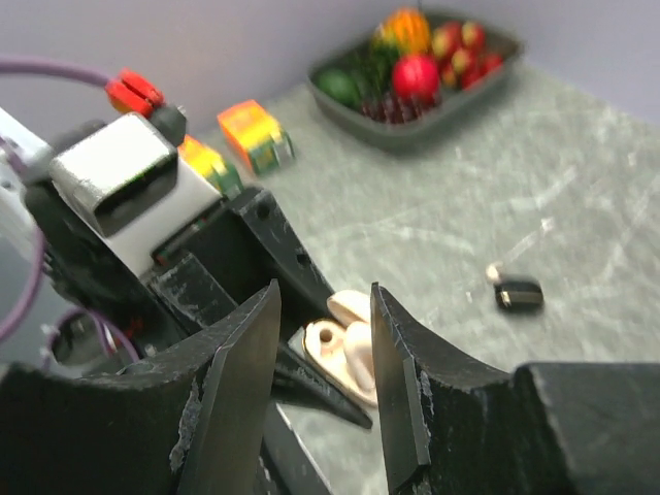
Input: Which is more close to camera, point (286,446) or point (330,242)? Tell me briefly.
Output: The closer one is point (286,446).
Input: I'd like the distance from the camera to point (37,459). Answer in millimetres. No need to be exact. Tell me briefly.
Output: It's about 37 mm away.
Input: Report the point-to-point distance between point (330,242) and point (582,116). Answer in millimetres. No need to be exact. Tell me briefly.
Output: approx 477 mm
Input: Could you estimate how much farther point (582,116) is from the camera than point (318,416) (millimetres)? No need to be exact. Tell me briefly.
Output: Approximately 237 mm.
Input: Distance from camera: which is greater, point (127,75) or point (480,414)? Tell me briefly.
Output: Point (127,75), it's more distant.
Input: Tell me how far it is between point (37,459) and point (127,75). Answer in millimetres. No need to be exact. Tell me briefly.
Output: 179 mm
